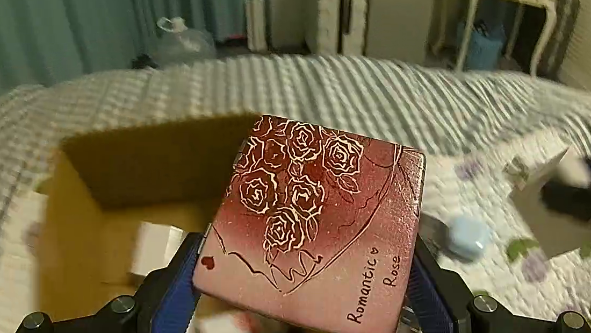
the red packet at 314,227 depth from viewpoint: 10.3 cm
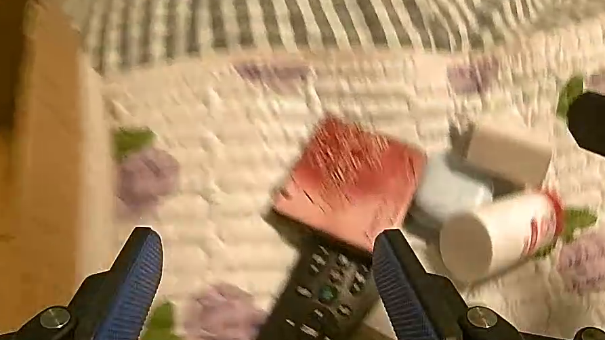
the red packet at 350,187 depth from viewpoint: 21.7 cm
